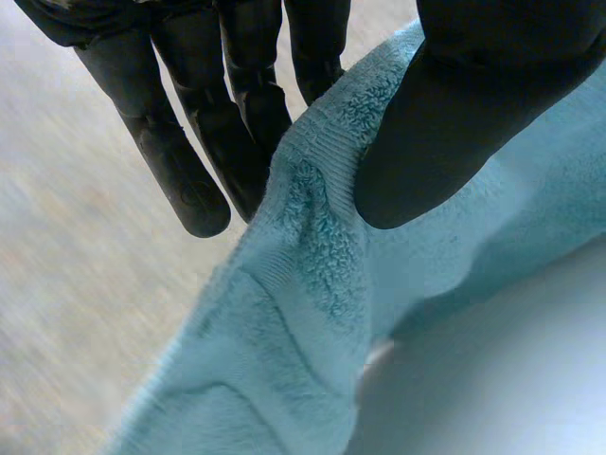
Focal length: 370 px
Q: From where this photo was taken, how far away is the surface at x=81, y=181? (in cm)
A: Estimated at 56.7 cm.
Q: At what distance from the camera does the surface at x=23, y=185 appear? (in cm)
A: Its depth is about 54.2 cm.
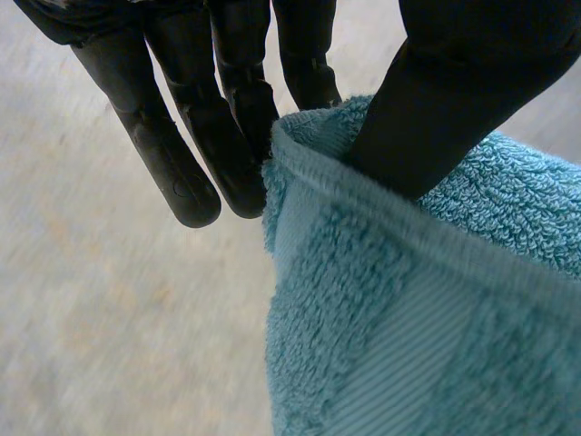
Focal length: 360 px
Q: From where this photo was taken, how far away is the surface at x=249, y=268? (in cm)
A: Estimated at 65.8 cm.
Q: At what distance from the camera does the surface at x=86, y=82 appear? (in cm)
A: Its depth is about 67.5 cm.
